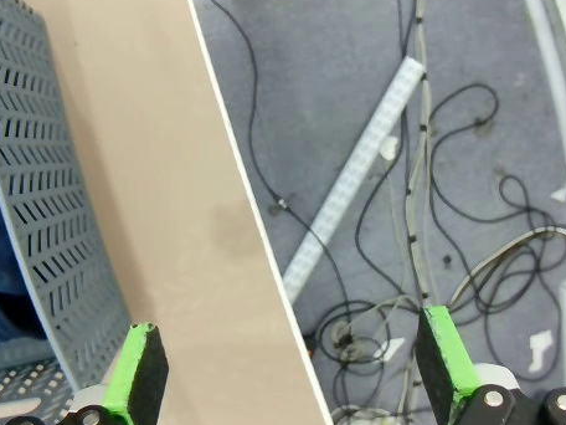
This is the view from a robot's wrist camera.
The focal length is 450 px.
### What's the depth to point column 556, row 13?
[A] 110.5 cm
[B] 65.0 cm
[A]

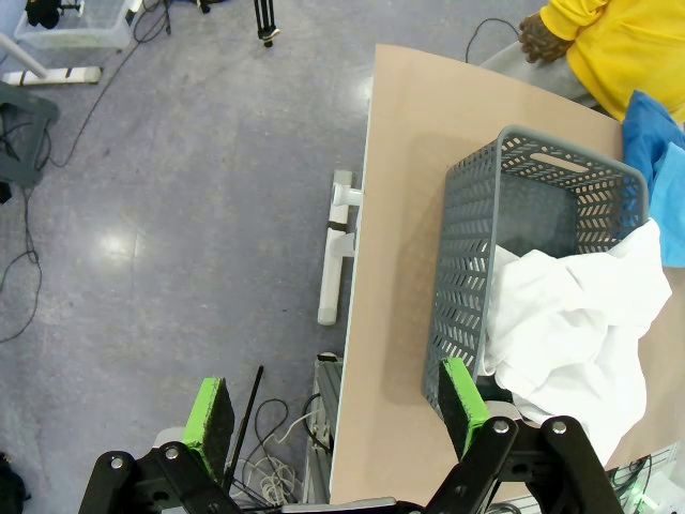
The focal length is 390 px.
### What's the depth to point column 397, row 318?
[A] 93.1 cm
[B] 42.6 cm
[B]

